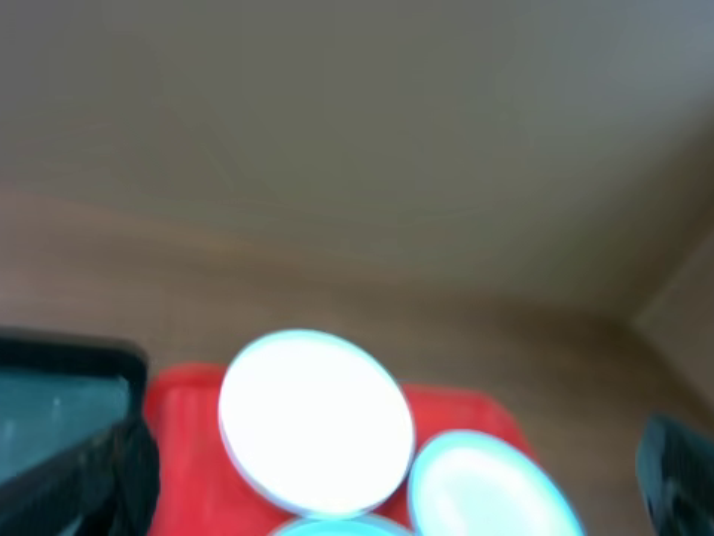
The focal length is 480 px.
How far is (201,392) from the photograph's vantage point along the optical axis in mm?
464

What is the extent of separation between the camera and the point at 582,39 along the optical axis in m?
0.64

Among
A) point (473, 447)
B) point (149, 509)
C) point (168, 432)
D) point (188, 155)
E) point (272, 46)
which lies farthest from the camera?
point (188, 155)

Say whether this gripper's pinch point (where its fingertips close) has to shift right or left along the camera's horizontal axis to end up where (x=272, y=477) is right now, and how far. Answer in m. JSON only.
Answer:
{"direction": "left", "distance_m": 0.077}

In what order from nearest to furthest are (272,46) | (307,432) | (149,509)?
(149,509)
(307,432)
(272,46)

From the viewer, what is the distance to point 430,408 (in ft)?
1.84

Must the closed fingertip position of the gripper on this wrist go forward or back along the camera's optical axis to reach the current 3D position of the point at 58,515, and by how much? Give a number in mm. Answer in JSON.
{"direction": "back", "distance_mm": 22}

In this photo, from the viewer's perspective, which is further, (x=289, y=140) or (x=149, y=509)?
(x=289, y=140)

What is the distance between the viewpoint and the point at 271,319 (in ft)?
1.95

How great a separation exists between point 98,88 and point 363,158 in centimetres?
32.1

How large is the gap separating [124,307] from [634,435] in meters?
0.71

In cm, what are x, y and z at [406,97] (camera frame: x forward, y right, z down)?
(63.5, 6.7, -22.5)

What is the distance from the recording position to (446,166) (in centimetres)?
71.0

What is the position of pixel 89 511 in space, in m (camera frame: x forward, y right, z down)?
(0.081, -0.043, 0.039)

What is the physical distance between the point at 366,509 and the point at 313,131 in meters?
0.45

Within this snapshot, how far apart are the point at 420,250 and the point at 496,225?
0.14 metres

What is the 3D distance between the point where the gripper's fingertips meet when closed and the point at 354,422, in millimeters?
424

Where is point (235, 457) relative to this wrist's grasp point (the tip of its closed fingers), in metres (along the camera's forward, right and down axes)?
(0.310, -0.106, 0.122)

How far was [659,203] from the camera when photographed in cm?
85.4

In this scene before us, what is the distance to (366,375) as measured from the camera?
0.52m

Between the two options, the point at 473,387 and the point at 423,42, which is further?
the point at 473,387

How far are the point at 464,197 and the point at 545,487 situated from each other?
42.9 cm

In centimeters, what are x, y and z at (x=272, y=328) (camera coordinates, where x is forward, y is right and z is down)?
(58.1, -9.8, 7.1)

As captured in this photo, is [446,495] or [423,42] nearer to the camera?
[446,495]

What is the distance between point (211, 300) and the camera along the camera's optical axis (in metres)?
0.58

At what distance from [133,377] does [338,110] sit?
39.4cm

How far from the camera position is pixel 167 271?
0.59m
